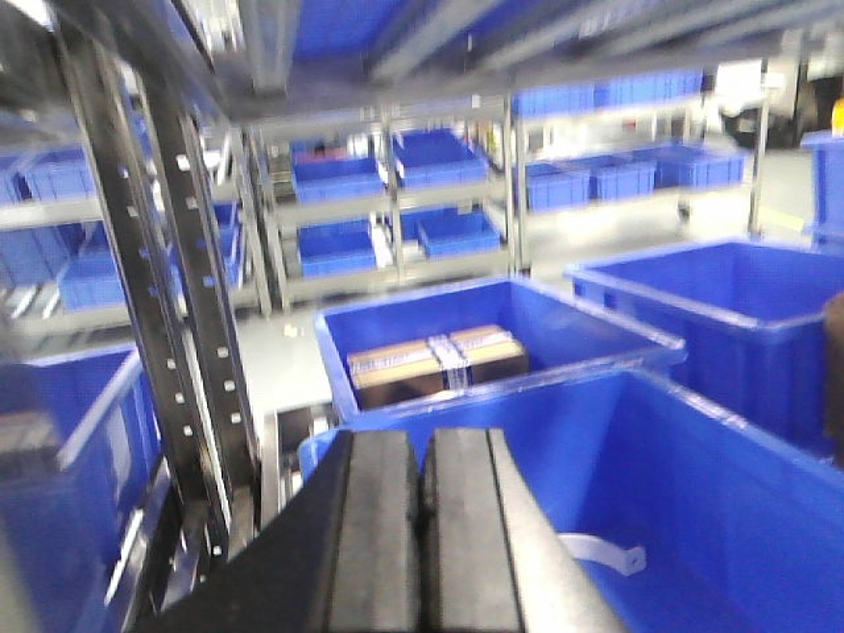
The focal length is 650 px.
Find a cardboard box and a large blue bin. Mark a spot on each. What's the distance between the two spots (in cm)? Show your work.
Cardboard box: at (496, 356), depth ≈ 90.7 cm
Large blue bin: at (631, 462), depth ≈ 60.9 cm
Gap in the image plane ≈ 10.6 cm
Depth gap = 90.7 − 60.9 = 29.8 cm
Total distance = √(gap in the image plane² + depth gap²) = √(10.6² + 29.8²) = 31.6 cm
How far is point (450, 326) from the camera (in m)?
1.047
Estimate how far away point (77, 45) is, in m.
0.675
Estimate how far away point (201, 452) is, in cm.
82.4
